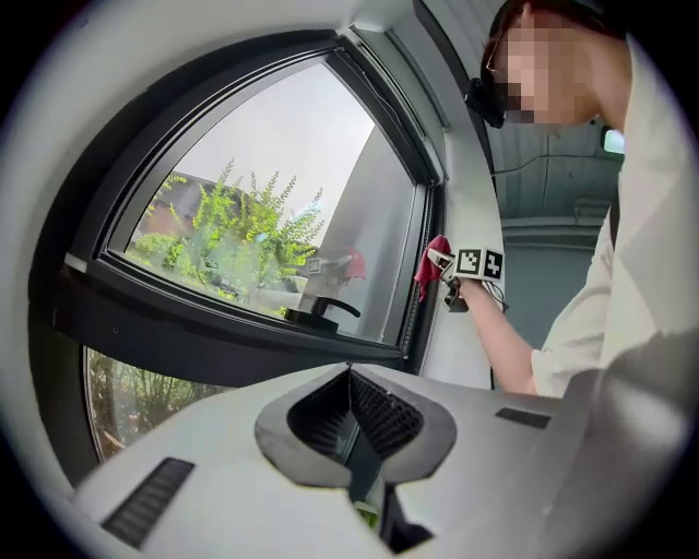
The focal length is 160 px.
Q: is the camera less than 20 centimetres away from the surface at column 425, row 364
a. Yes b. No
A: b. No
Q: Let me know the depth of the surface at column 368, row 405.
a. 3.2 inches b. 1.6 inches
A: a. 3.2 inches
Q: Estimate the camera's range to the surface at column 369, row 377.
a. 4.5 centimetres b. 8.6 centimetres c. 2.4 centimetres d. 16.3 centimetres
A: b. 8.6 centimetres
